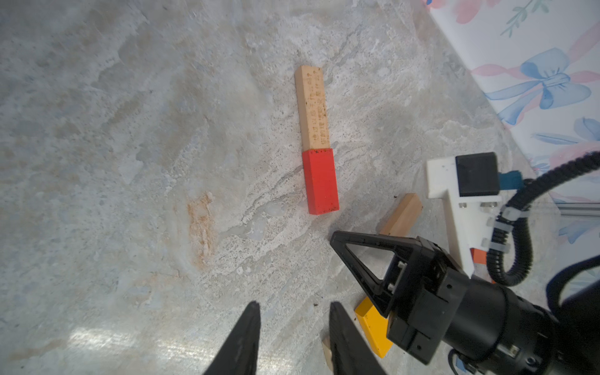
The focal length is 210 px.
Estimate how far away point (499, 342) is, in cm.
13.9
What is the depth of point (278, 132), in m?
0.199
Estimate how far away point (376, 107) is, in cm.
26.2
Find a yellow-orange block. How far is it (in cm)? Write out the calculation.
Pixel: (373, 323)
Opposite edges: (363, 300), (387, 351)
Apparent size = sqrt((387 - 363)**2 + (351 - 300)**2) = 56 px
Actual size ~ 6.4 cm
Distance from the camera = focal length * actual size / apparent size = 210 * 6.4 / 56 = 24.0 cm
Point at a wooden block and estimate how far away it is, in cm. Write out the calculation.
Pixel: (309, 74)
Opposite edges: (298, 108), (325, 106)
Apparent size = sqrt((325 - 298)**2 + (108 - 106)**2) = 27 px
Actual size ~ 2.7 cm
Distance from the camera = focal length * actual size / apparent size = 210 * 2.7 / 27 = 21.0 cm
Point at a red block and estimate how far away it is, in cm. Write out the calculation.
Pixel: (317, 159)
Opposite edges: (317, 149), (324, 213)
Apparent size = sqrt((324 - 317)**2 + (213 - 149)**2) = 64 px
Actual size ~ 5.9 cm
Distance from the camera = focal length * actual size / apparent size = 210 * 5.9 / 64 = 19.4 cm
